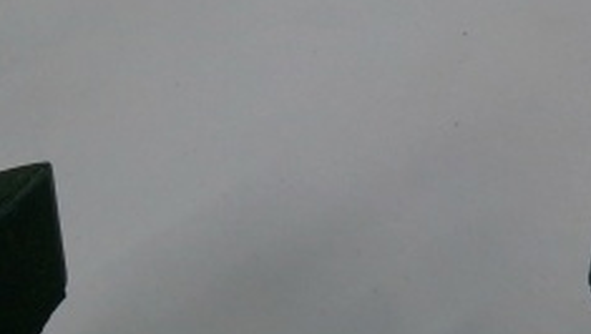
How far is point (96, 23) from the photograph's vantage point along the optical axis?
0.824ft

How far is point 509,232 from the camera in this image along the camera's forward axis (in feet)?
0.57

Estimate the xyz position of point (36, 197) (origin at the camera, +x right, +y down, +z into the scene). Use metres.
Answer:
(-0.039, 0.005, 0.082)

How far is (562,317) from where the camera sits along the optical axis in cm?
15.9

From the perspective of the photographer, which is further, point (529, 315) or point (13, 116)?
point (13, 116)

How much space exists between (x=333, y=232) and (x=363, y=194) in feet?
0.06

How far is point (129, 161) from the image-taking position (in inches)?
8.18

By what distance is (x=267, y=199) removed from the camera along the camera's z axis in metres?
0.19

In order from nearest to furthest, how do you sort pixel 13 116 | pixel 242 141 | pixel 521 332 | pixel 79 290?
1. pixel 521 332
2. pixel 79 290
3. pixel 242 141
4. pixel 13 116

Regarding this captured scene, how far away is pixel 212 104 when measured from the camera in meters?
0.22

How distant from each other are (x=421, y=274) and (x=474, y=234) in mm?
22

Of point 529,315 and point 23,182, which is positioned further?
point 529,315

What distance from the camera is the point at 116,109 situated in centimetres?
22.3

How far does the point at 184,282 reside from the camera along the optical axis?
0.589 ft

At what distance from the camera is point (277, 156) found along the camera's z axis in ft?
0.66

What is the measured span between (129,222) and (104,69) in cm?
7.8

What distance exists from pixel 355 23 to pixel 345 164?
6.9cm

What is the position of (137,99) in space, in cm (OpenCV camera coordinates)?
(-6.5, -2.8, 22.4)

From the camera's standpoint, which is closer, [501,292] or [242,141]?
[501,292]

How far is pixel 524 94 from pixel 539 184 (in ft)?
0.12

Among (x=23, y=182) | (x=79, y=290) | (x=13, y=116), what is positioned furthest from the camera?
(x=13, y=116)

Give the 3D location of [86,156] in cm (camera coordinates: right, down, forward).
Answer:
(-8.2, -0.4, 21.2)

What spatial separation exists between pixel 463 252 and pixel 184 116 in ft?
0.38
